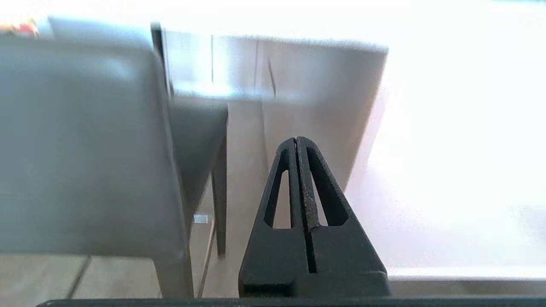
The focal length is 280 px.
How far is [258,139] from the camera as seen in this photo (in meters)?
1.727

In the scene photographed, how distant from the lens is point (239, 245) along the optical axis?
41.01 inches

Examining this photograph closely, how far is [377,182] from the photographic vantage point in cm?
59.7

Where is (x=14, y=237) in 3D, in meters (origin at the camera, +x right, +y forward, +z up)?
(-0.305, 0.320, -0.096)

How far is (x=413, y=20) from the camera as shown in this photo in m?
0.248

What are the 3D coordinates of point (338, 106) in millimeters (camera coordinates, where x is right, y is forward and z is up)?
(89, 388, 67)

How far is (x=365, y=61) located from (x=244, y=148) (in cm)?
134.9

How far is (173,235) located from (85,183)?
0.114 meters

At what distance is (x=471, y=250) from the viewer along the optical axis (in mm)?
521

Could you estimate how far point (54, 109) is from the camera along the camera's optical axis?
23.8 centimetres

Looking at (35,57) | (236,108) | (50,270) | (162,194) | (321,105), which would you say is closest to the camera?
(35,57)

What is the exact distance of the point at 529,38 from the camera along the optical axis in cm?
26.2

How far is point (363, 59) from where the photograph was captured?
1.034 feet

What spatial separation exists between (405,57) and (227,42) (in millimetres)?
1899

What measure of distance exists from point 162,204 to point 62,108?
0.131 m

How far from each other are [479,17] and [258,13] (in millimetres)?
201

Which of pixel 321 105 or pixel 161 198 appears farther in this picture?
pixel 321 105

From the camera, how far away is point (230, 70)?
2.093m

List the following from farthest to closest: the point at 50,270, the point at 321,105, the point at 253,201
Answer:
the point at 253,201 > the point at 50,270 > the point at 321,105

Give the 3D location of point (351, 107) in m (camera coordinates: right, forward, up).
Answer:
(0.094, 0.342, 0.059)

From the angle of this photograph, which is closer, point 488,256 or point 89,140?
point 89,140

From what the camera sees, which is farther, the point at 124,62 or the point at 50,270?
the point at 50,270

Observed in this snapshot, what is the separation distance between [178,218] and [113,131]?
0.435ft
